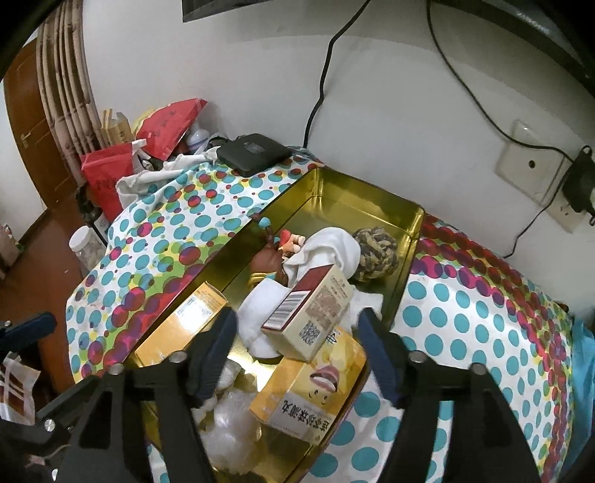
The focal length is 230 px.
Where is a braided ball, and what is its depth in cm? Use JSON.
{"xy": [376, 253], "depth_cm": 20.1}
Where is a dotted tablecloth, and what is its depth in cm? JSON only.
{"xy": [164, 238], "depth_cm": 27.5}
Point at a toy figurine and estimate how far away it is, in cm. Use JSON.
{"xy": [275, 253], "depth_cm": 20.3}
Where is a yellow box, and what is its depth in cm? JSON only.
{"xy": [312, 390], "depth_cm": 12.8}
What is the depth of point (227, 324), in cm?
9.8
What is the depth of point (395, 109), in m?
0.243
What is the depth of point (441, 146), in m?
0.236
